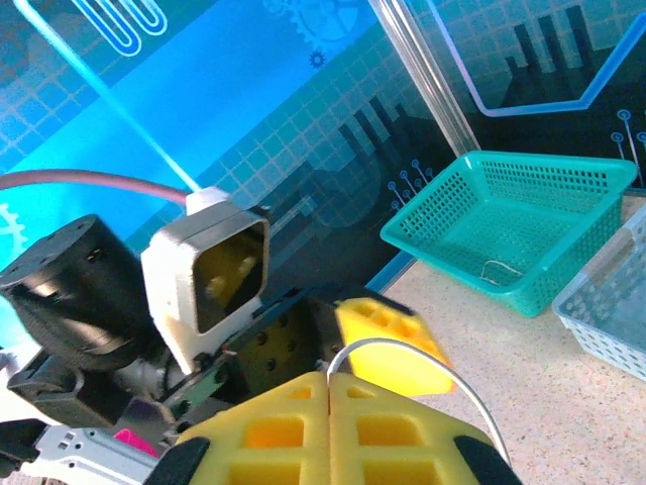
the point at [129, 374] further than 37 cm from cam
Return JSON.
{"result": false}
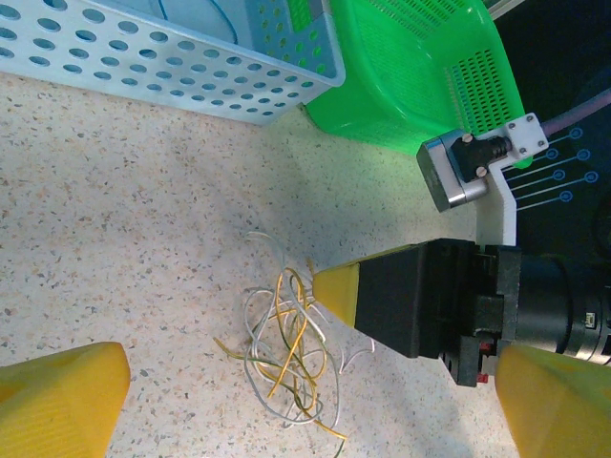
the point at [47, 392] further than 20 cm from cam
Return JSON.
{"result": false}
